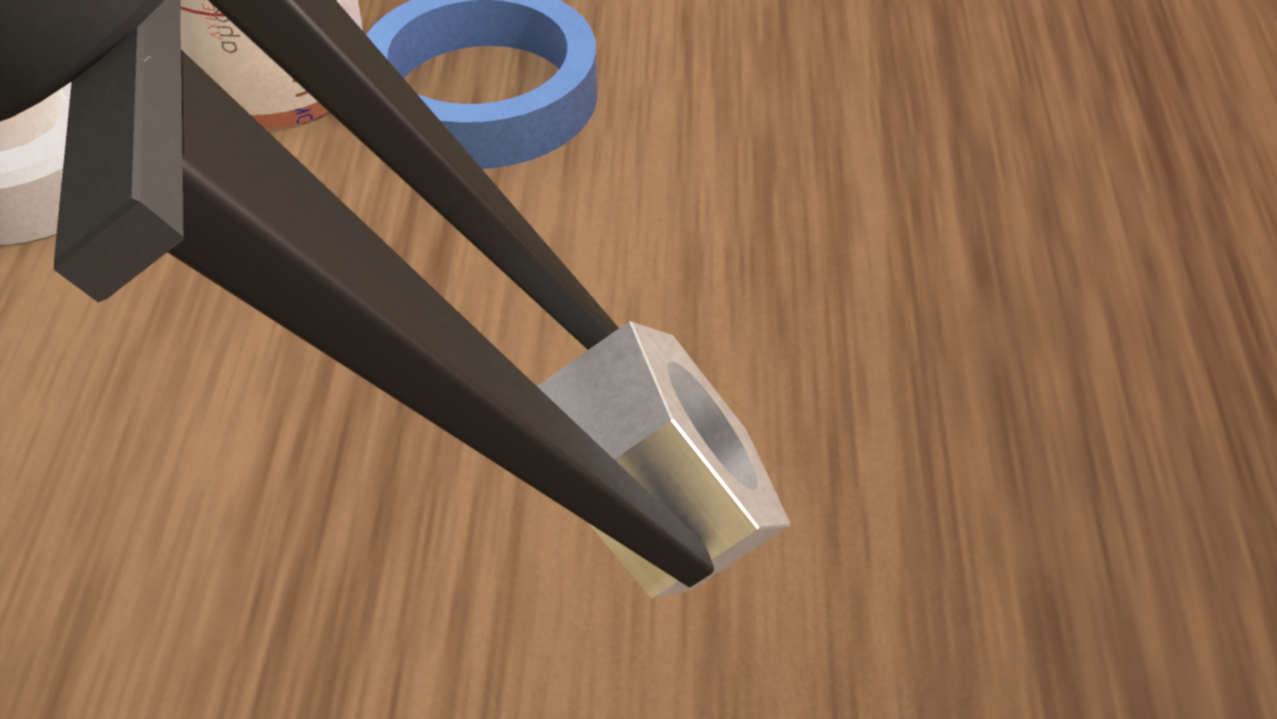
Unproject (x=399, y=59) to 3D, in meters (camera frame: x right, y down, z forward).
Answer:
(-0.104, -0.130, 0.666)

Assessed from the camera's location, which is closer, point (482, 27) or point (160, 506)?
point (160, 506)

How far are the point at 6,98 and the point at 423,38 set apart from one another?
53.2cm

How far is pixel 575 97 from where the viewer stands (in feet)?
2.072

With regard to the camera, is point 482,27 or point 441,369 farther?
point 482,27

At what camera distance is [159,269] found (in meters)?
0.590

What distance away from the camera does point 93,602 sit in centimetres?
48.2

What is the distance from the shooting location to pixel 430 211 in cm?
61.2

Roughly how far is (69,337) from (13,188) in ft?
0.208

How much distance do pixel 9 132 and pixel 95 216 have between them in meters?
0.492

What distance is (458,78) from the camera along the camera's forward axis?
2.213ft

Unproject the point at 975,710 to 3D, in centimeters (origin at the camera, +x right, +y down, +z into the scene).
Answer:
(9.9, 10.3, 45.2)

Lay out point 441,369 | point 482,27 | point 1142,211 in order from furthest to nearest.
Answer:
point 482,27
point 1142,211
point 441,369

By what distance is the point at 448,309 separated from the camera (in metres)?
0.189

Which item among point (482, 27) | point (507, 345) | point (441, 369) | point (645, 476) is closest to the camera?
point (441, 369)

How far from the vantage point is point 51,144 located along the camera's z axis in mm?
588

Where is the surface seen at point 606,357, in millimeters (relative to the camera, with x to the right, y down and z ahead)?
(-5, 0, 241)

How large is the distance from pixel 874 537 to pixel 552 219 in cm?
19.3

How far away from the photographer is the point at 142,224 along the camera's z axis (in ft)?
0.437

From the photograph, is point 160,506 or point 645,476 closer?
point 645,476

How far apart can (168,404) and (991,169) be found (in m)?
0.335

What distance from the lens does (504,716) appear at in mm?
452

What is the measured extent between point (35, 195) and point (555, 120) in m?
0.204
